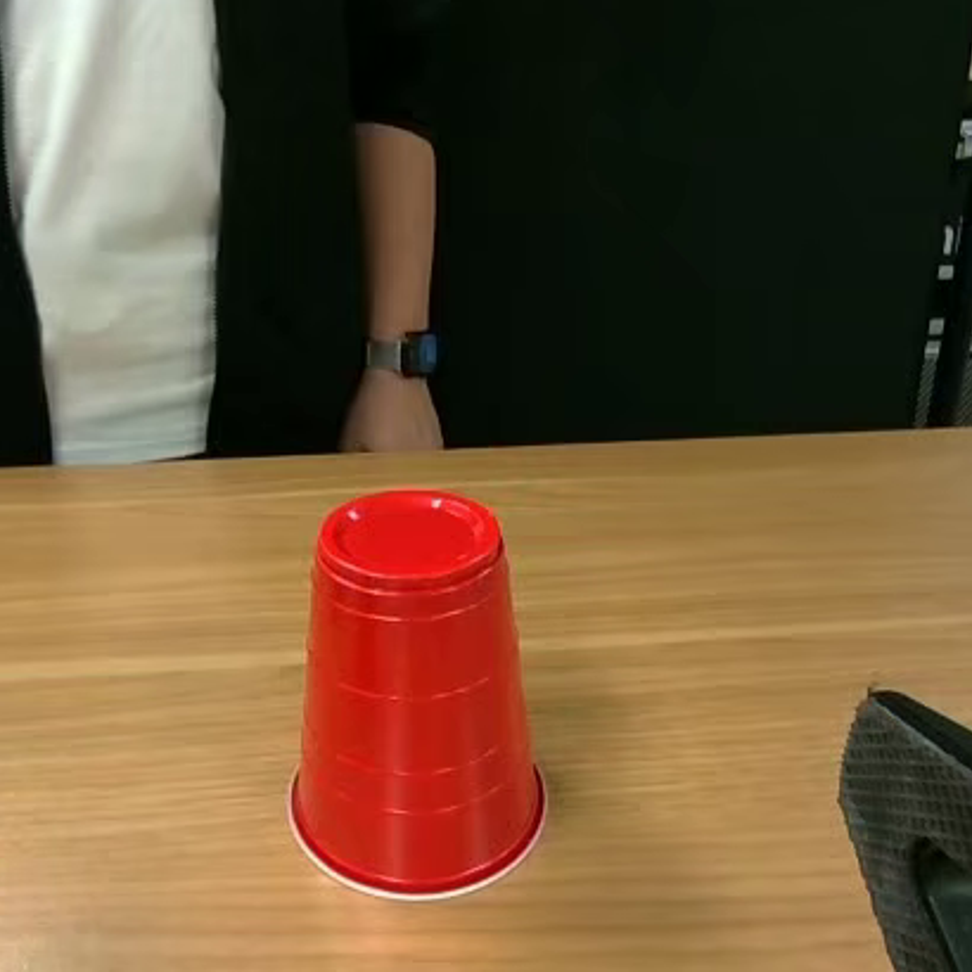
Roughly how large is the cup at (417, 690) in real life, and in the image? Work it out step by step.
Physical span ≈ 13.7 cm
Edge pixels: (417, 491), (417, 899)
Apparent span = 899 − 491 = 408 px
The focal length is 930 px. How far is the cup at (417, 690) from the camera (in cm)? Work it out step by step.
Depth = focal length × physical span ÷ apparent span = 930 × 13.7 ÷ 408 = 31.2 cm
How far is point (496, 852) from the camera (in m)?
0.31
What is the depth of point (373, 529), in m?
0.31
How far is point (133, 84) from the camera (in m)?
0.61
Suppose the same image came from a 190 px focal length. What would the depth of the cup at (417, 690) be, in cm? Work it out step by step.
Depth = focal length × physical span ÷ apparent span = 190 × 13.7 ÷ 408 = 6.4 cm
